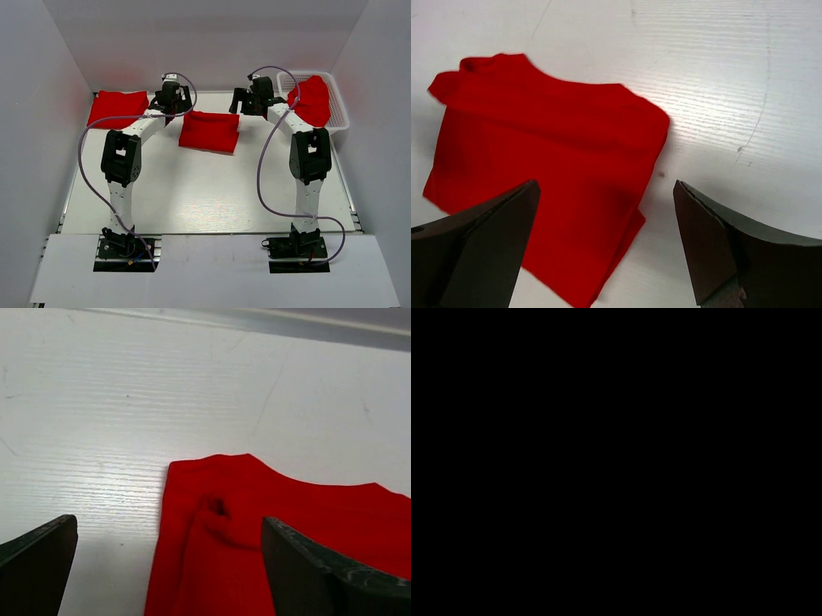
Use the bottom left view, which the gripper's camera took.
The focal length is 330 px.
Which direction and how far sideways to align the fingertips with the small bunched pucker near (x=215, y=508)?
3.3 centimeters to the right.

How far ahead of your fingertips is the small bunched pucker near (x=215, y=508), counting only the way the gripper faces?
7.1 centimeters.

